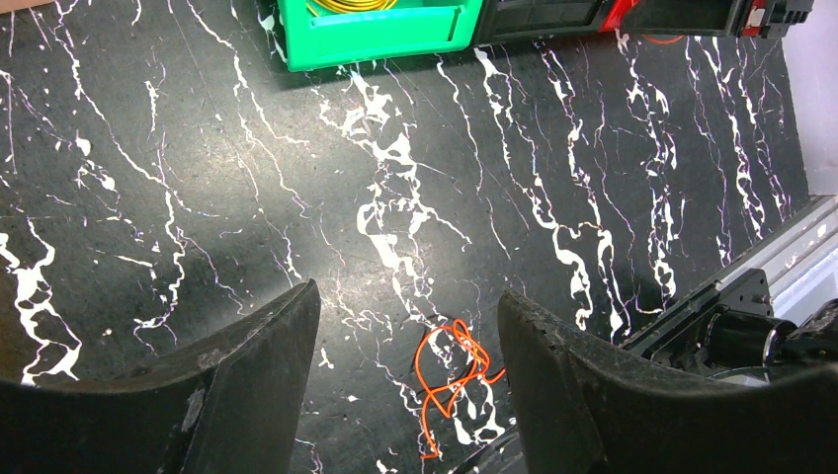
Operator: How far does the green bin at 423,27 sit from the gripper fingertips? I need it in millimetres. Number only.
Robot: 183
